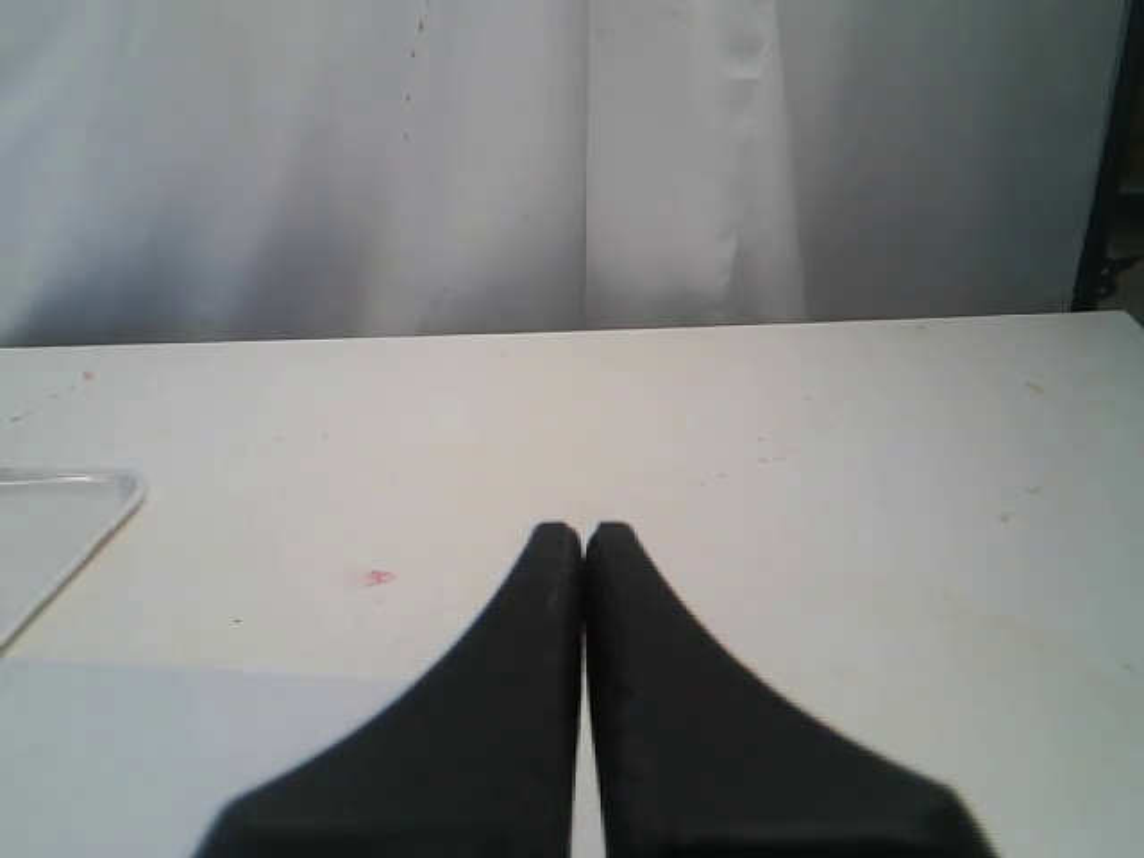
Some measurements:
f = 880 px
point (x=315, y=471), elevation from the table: 0.000 m
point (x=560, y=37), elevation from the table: 0.201 m
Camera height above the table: 0.298 m
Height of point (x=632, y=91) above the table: 0.162 m
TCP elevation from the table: 0.209 m
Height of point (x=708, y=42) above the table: 0.193 m
